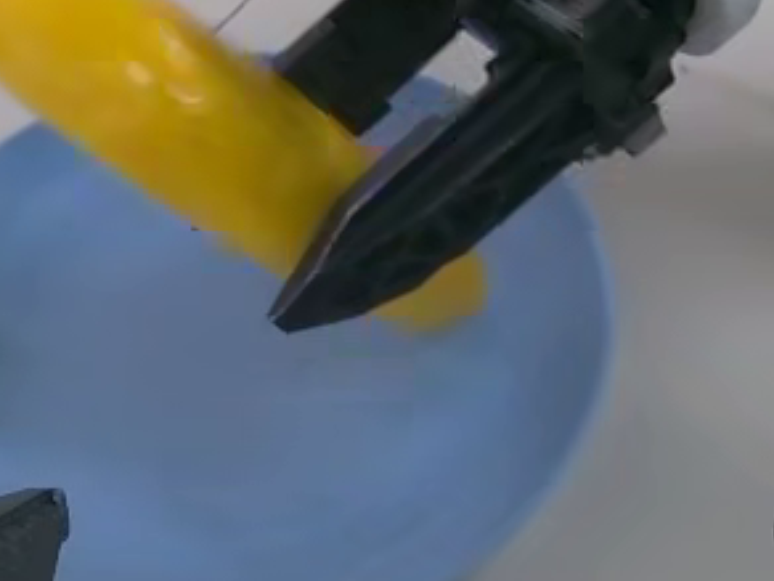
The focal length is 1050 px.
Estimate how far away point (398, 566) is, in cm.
23.6
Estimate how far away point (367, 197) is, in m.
0.200
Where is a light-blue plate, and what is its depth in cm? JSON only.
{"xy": [147, 497], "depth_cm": 25.6}
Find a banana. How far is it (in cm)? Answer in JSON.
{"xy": [147, 86], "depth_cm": 19.1}
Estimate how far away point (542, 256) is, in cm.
26.9
